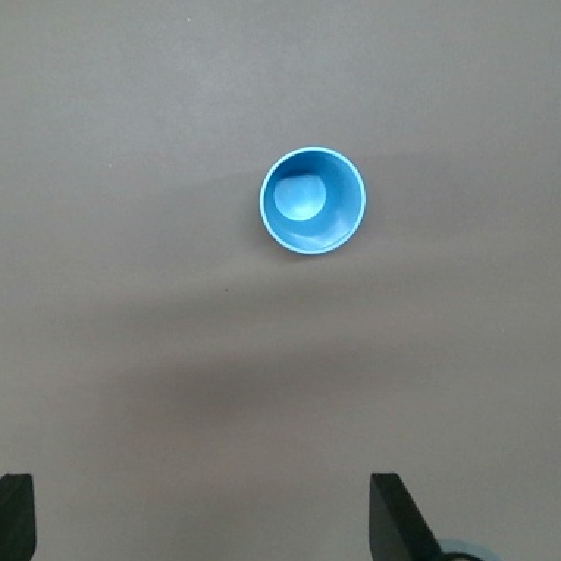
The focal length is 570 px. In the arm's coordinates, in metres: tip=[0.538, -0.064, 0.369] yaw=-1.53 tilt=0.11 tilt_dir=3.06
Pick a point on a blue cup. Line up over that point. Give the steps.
Blue cup: at (315, 190)
Going straight down, the gripper lands at: (233, 256)
Offset right in the picture: about 0.076 m
Offset up in the picture: about 0.061 m
Picture right, in the arm's axes = (cos(yaw), sin(yaw)) = (cos(-1.53), sin(-1.53)) = (0.041, -0.999)
Picture up, in the arm's axes = (-sin(yaw), cos(yaw)) = (0.999, 0.041)
Move = offset right * picture right + offset up * picture up = 0.076 * (0.041, -0.999) + 0.061 * (0.999, 0.041) = (0.064, -0.073) m
Goal = tip + move = (0.538, -0.064) + (0.064, -0.073) = (0.602, -0.137) m
Length of the move = sqrt(0.064^2 + (-0.073)^2) = 0.097 m
Lined up to begin with (within 0.02 m)? 0.097 >= 0.02, so no
